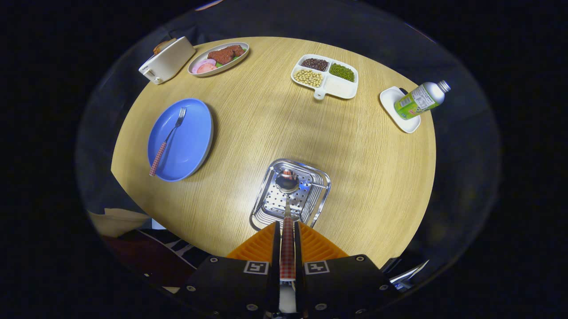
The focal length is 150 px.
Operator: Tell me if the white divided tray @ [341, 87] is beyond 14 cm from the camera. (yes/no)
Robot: yes
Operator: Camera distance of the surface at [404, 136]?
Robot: about 27.1 cm
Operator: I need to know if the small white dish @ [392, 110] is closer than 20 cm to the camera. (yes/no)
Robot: no
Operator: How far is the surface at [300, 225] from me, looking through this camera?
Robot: about 13.1 cm
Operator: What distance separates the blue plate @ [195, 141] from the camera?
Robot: about 25.6 cm
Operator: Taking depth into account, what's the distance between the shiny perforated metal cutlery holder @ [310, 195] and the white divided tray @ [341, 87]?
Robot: about 27.6 cm
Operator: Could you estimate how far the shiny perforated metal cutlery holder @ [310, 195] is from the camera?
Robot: about 24.5 cm
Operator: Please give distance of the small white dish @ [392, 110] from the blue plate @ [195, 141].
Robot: about 46.5 cm
